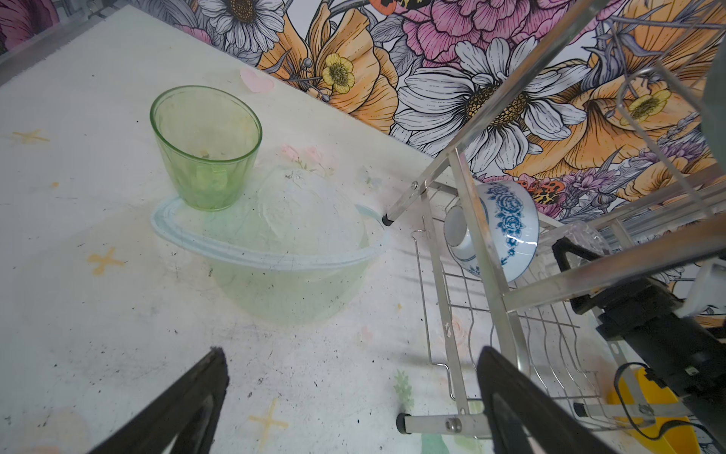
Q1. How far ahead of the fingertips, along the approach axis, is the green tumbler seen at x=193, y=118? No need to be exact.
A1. 20cm.

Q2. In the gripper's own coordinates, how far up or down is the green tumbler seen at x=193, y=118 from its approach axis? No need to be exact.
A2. Up: 6cm.

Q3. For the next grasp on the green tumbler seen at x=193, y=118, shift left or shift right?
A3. Left.

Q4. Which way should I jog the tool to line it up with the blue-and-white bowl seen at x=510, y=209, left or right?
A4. Right.

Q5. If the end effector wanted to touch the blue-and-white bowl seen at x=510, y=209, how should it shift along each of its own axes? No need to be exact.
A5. Right: 17cm, then down: 2cm, then forward: 18cm.

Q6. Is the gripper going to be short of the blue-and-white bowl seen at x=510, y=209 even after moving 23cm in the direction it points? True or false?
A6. False.

